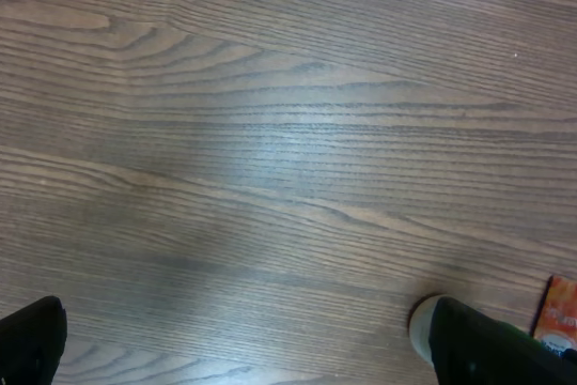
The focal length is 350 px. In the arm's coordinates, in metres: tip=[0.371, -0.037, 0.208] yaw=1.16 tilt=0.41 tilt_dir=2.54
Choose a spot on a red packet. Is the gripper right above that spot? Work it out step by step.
Red packet: at (558, 332)
Going straight down, the gripper lands at: (221, 217)
Error right in the image ~ 0.307 m
Error up in the image ~ -0.101 m
Image right, in the arm's axes = (cos(yaw), sin(yaw)) = (cos(1.16), sin(1.16)) = (0.399, 0.917)
Image up, in the arm's axes = (-sin(yaw), cos(yaw)) = (-0.917, 0.399)
Move = error right * image right + error up * image up = 0.307 * (0.399, 0.917) + (-0.101) * (-0.917, 0.399) = (0.215, 0.241) m
Goal = tip + move = (0.371, -0.037) + (0.215, 0.241) = (0.586, 0.204) m
Distance to move = sqrt(0.215**2 + 0.241**2) = 0.323 m
Lined up (within 0.02 m)? 0.323 >= 0.02, so no
